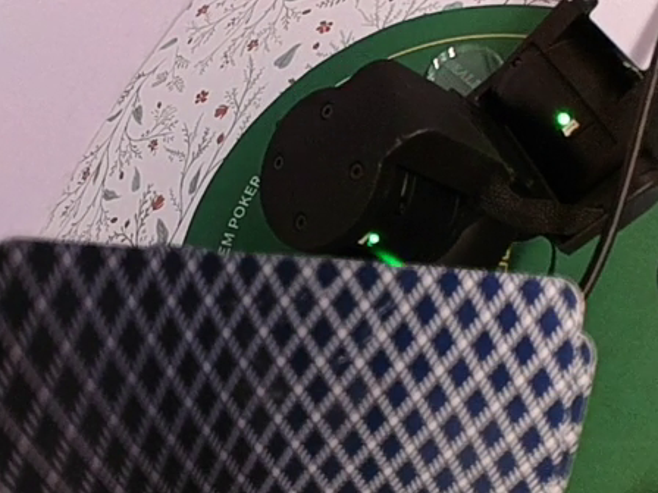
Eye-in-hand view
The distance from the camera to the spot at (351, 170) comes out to 0.151 m.
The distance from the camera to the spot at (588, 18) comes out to 0.165 m.
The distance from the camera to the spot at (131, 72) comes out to 0.552 m.
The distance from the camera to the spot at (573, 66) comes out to 0.171 m.
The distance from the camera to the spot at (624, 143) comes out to 0.157 m.
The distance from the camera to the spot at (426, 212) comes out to 0.163 m.
